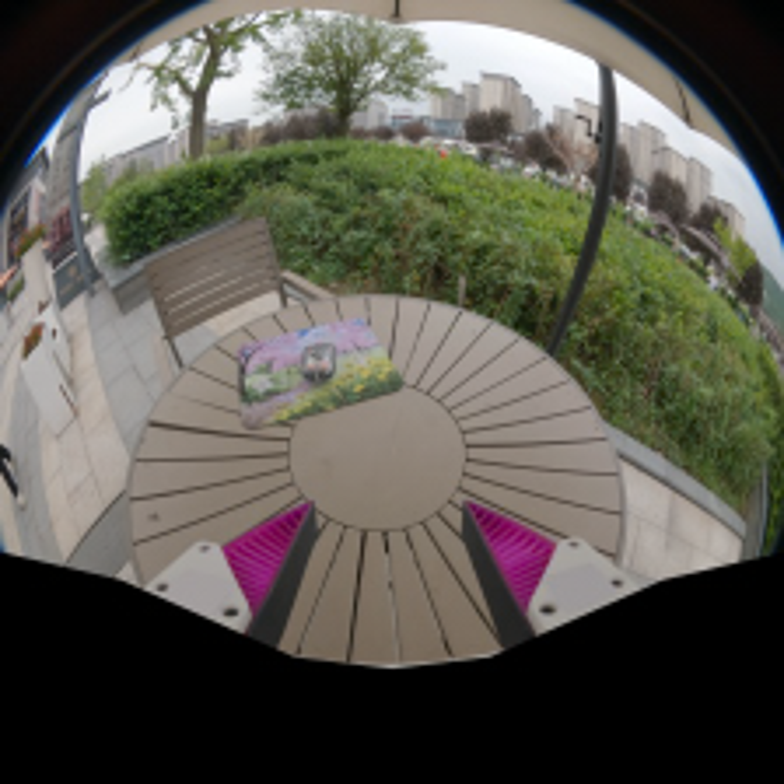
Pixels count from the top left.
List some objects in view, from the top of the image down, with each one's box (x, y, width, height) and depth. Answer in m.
- brown slatted chair: [144, 217, 143, 151]; 0.836 m
- colorful floral placemat: [238, 318, 164, 112]; 0.495 m

